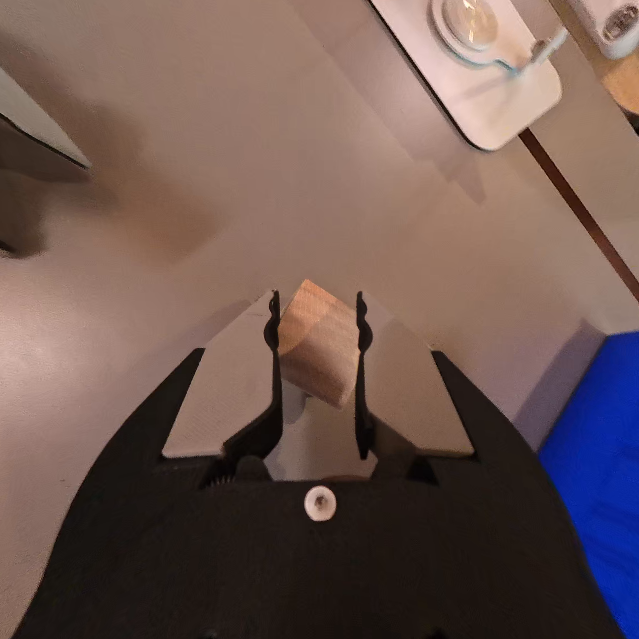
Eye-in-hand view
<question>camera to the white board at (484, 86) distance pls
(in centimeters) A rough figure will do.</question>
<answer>About 26 cm.</answer>
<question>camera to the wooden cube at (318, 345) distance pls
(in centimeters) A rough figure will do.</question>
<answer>About 14 cm.</answer>
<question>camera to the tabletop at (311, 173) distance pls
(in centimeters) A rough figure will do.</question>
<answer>About 20 cm.</answer>
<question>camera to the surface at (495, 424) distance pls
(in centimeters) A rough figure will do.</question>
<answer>About 7 cm.</answer>
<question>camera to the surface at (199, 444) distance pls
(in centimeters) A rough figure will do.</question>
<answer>About 6 cm.</answer>
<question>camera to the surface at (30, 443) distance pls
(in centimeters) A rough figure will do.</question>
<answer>About 14 cm.</answer>
